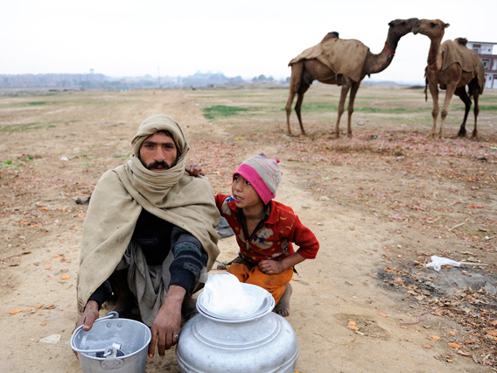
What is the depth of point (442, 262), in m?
4.207
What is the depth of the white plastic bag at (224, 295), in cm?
222.1
